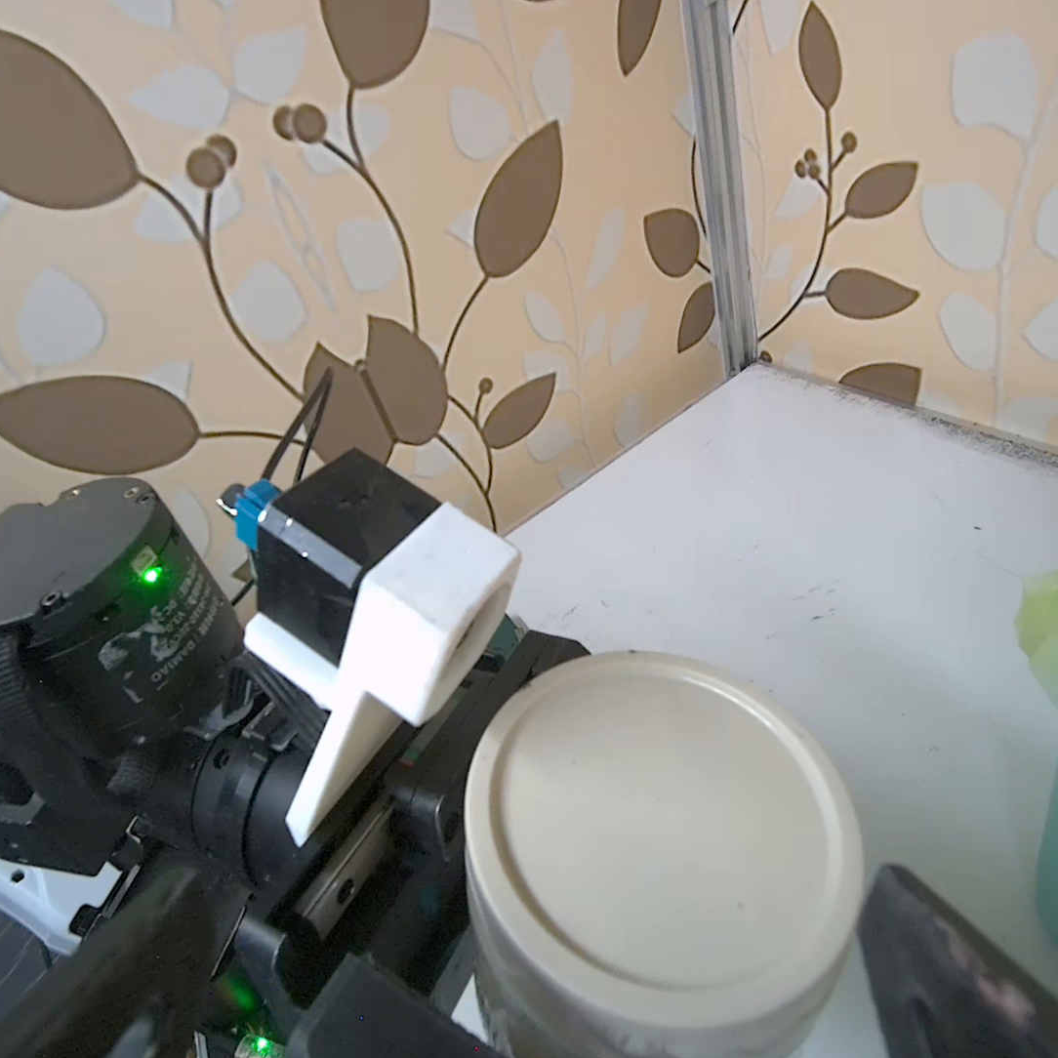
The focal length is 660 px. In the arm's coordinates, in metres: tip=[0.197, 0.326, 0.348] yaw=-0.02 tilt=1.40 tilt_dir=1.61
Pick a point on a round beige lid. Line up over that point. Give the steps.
Round beige lid: at (664, 844)
Spot straight below the gripper: (575, 981)
Gap right in the image ≈ 0.017 m
Gap up in the image ≈ 0.023 m
Image right, in the arm's axes = (cos(yaw), sin(yaw)) = (cos(-0.02), sin(-0.02)) = (1.000, -0.020)
Image up, in the arm's axes = (-sin(yaw), cos(yaw)) = (0.020, 1.000)
Move = gap right × image right + gap up × image up = 0.017 × (1.000, -0.020) + 0.023 × (0.020, 1.000) = (0.017, 0.023) m
New position = tip + move = (0.197, 0.326) + (0.017, 0.023) = (0.214, 0.349) m
Length of the move = √(0.017² + 0.023²) = 0.029 m
Lined up before moving (within 0.02 m)? 0.029 ≥ 0.02, so no
